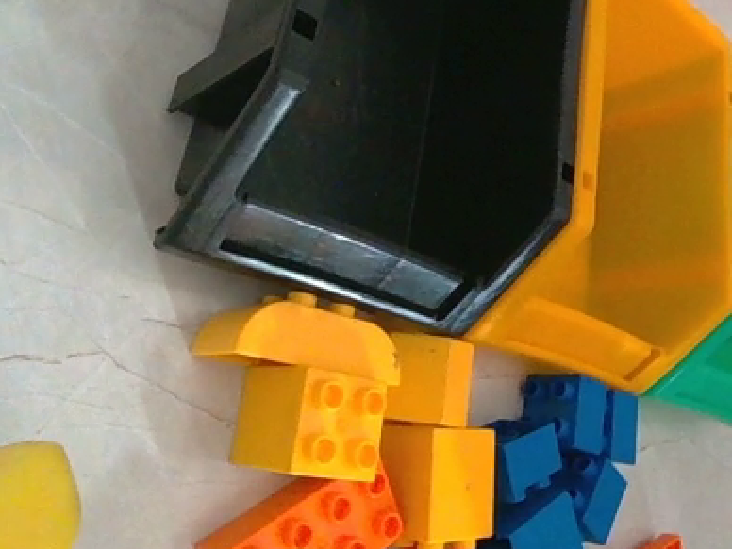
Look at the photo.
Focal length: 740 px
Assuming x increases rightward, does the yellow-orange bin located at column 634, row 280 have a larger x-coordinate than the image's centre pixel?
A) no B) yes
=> B
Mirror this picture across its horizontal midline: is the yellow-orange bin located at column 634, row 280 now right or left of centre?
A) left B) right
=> B
